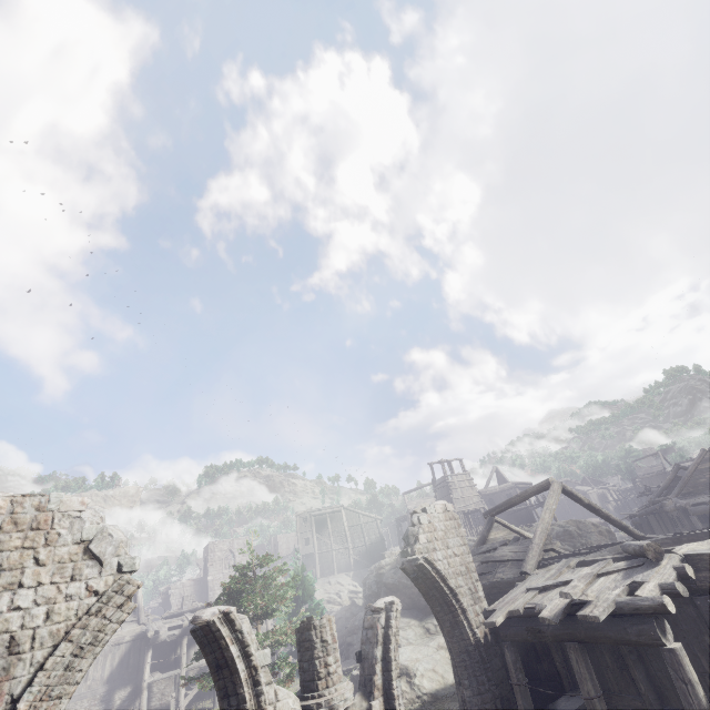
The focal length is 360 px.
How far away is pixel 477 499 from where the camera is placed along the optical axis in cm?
3894

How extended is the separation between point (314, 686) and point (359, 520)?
162 ft

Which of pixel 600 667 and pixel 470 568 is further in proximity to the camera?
pixel 470 568

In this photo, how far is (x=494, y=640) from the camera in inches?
472

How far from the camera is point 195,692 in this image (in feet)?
81.7

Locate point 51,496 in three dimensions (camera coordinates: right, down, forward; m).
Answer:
(-5.77, 2.69, 6.75)

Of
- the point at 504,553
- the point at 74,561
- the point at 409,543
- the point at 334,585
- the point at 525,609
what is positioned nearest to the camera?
the point at 74,561

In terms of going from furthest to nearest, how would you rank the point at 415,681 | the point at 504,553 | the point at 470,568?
1. the point at 415,681
2. the point at 504,553
3. the point at 470,568

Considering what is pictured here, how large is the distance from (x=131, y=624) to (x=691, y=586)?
35.1 meters

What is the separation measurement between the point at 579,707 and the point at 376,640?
5.96m

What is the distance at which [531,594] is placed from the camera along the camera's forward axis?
1038cm

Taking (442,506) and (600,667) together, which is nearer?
(600,667)

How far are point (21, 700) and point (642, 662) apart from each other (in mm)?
13518

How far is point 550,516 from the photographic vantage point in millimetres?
14578

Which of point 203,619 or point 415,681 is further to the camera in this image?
point 415,681

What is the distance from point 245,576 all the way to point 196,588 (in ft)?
158

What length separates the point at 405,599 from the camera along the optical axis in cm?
2655

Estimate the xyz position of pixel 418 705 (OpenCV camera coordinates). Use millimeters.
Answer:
(3293, 18070, 18328)

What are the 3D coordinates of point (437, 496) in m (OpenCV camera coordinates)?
(9.55, 16.35, 41.03)

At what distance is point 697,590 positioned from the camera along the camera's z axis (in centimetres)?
863

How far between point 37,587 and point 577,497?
61.3 feet

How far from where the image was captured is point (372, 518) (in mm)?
54156

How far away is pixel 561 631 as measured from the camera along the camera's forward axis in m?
9.09
